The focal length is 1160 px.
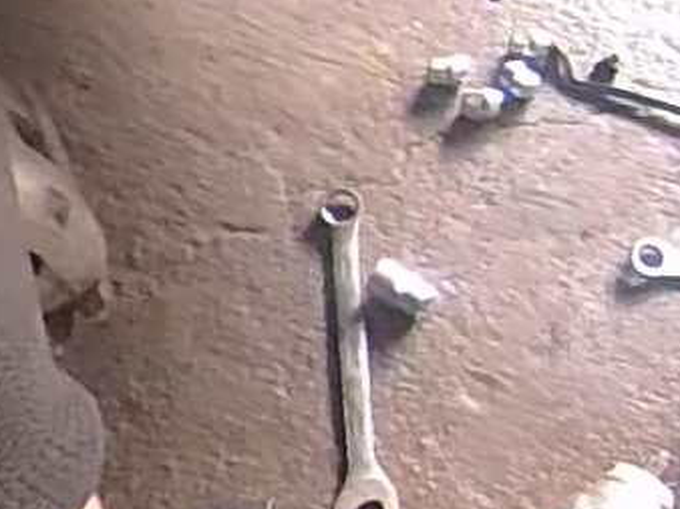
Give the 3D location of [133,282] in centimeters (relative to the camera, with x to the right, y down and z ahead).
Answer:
(-13.4, 1.9, 78.2)

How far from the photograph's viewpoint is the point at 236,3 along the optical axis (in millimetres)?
861

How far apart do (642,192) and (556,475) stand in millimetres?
203

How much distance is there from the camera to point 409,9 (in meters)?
0.844

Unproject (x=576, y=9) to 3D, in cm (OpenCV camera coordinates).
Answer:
(17.2, -17.9, 82.9)

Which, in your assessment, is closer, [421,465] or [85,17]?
[421,465]

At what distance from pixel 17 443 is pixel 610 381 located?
587 mm

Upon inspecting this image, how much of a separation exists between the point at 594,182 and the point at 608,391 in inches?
5.80

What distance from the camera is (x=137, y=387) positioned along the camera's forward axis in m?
0.752

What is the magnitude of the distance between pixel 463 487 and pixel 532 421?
60 mm

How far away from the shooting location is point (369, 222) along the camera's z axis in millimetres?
777

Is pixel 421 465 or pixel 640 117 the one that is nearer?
pixel 421 465

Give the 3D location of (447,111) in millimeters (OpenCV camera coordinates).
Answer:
(75, -99, 800)

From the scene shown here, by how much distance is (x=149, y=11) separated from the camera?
33.94 inches

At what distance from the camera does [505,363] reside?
28.90 inches

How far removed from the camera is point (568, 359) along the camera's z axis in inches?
28.57

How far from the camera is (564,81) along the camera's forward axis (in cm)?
80.5

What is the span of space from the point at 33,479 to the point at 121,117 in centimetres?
68.2

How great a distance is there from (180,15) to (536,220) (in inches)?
11.91

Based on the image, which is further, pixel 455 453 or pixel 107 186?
pixel 107 186

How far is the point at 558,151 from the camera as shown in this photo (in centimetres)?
78.2
